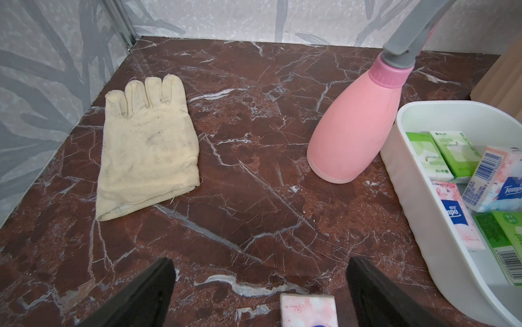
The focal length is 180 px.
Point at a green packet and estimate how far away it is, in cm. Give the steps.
Location: (461, 154)
Opposite edges: (449, 131), (470, 178)
Span in the image = sqrt((470 - 449)^2 + (178 - 131)^2) = 51 px
Physical span ≈ 7.0 cm
Distance from the camera = focal length * physical span / span in the image = 180 * 7.0 / 51 = 24.7 cm
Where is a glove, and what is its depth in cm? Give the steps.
Location: (149, 172)
Opposite edges: (102, 148), (198, 146)
Span in the image = sqrt((198 - 102)^2 + (148 - 146)^2) = 96 px
Physical span ≈ 14.6 cm
Distance from the camera = focal length * physical span / span in the image = 180 * 14.6 / 96 = 27.4 cm
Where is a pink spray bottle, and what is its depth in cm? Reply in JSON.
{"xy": [354, 126], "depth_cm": 19.1}
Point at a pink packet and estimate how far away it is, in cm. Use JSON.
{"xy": [446, 188], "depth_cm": 22.7}
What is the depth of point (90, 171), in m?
0.27
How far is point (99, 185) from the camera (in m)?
0.25
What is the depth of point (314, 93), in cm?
35.8
